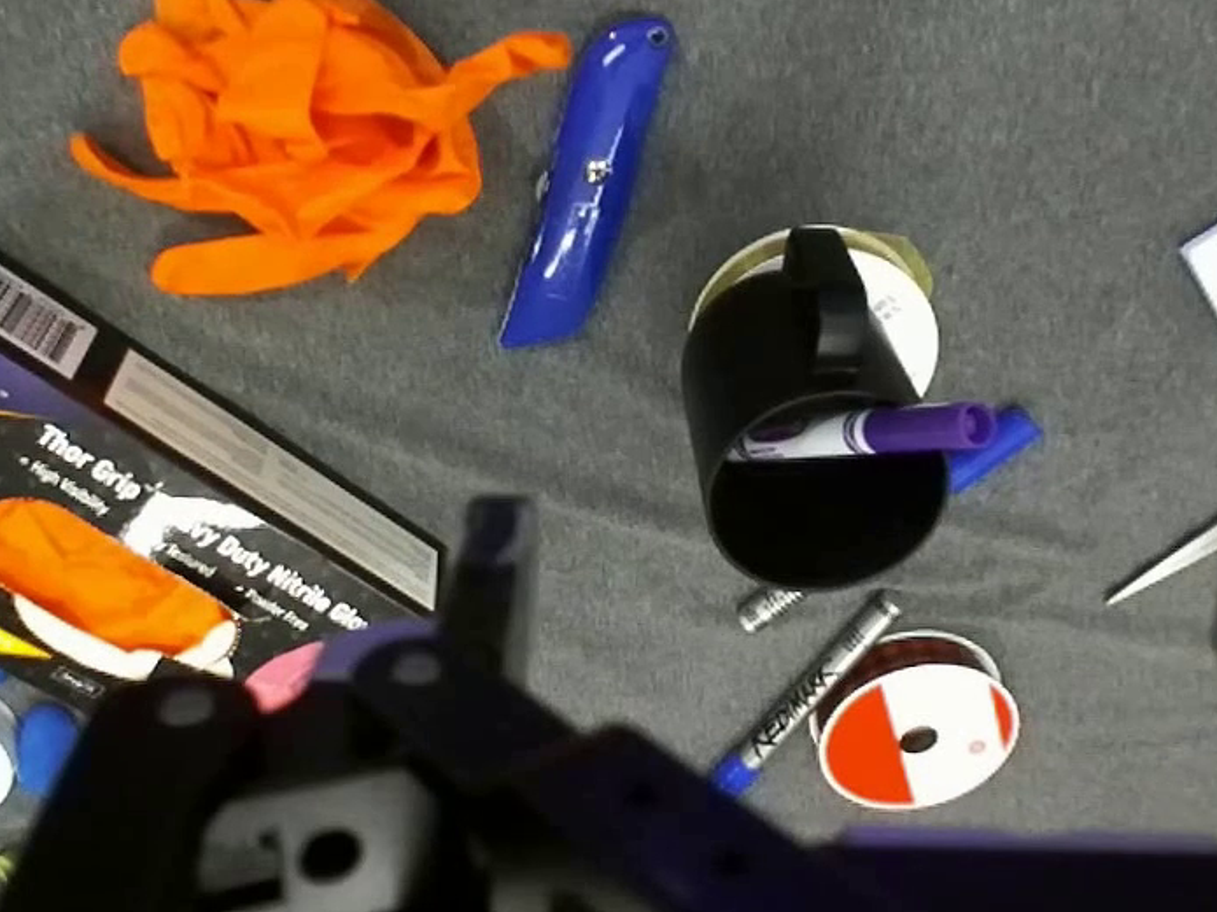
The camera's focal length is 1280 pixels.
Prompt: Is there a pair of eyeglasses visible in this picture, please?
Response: No, there are no eyeglasses visible in the picture.

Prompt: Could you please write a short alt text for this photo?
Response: A robot gripper hovers over a grey cloth scattered with orange gloves, a blue utility knife, a black mug, markers and spools.

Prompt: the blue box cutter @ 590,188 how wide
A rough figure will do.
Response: approx. 0.03 m

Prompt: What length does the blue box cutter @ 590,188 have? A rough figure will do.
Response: approx. 0.13 m

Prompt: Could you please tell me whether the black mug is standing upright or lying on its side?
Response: The black mug is lying on its side.

